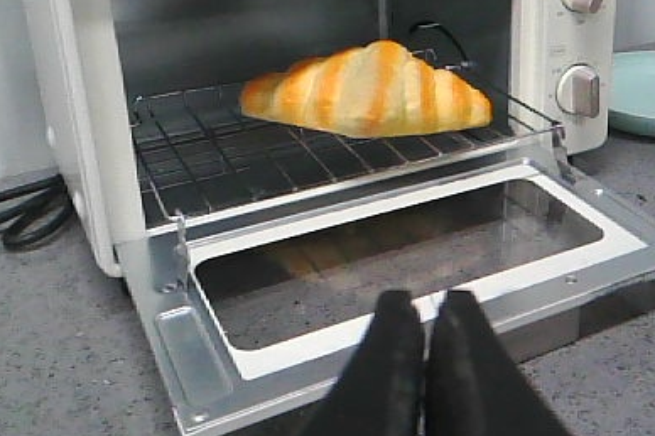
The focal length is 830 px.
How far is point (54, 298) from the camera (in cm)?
49.0
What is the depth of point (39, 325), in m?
0.465
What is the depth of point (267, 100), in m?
0.509
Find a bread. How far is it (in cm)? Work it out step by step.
Location: (367, 92)
Edge pixels: (243, 88), (475, 88)
Span in pixels = 475 − 243 = 232 px
Physical span ≈ 14.5 cm
Distance = focal length × physical span ÷ span in pixels = 830 × 14.5 ÷ 232 = 51.9 cm
